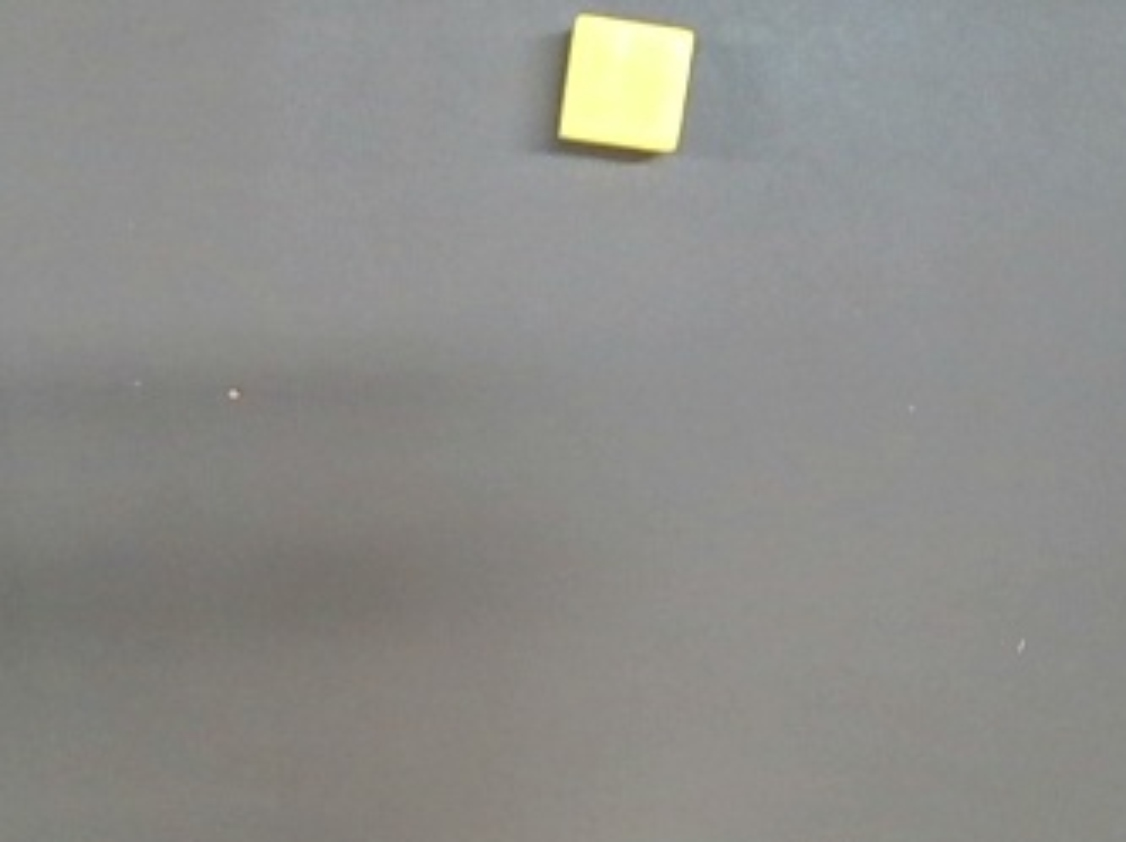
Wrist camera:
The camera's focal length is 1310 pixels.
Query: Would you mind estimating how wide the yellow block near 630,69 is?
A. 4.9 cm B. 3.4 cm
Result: A. 4.9 cm
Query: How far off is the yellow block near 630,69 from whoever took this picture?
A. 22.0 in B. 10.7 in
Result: A. 22.0 in
